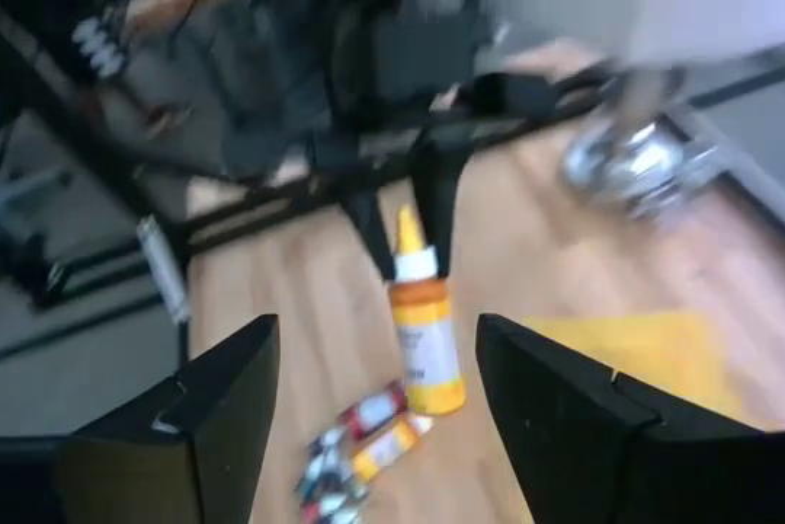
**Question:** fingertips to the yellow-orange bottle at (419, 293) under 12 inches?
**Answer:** yes

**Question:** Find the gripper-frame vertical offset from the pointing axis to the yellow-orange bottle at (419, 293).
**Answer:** down by 2.1 inches

